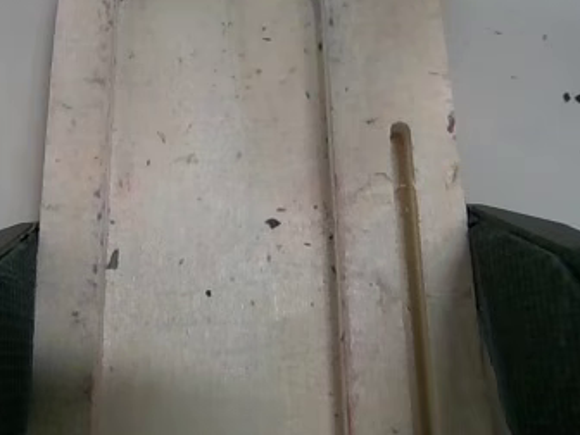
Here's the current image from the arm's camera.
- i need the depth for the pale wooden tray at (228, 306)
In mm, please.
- Roughly 95 mm.
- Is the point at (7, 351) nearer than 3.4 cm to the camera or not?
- No.
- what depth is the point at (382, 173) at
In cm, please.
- Roughly 10.2 cm.
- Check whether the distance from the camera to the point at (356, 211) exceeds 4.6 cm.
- Yes.
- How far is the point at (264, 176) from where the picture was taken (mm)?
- Roughly 101 mm.
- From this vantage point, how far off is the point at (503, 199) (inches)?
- Roughly 4.1 in.
